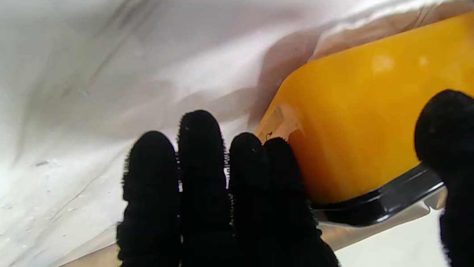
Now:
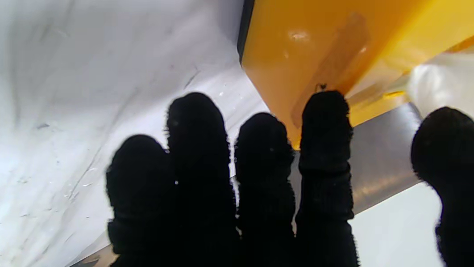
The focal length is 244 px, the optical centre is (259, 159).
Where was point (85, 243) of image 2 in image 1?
[55, 257]
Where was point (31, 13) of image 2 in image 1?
[57, 77]
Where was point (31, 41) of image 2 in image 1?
[50, 98]
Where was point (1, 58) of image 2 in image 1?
[16, 111]
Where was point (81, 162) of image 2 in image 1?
[71, 191]
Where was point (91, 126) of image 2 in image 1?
[90, 163]
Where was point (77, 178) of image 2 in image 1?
[63, 204]
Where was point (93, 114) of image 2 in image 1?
[95, 153]
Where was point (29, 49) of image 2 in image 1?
[47, 104]
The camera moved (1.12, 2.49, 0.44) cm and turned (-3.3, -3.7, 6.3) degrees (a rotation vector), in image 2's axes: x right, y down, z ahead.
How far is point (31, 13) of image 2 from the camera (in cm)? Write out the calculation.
In image 1: (57, 77)
Lens distortion: too large to triangulate
Estimated depth ≈ 8.3 cm
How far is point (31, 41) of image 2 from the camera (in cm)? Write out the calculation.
In image 1: (50, 98)
Lens distortion: too large to triangulate
Estimated depth ≈ 9.1 cm
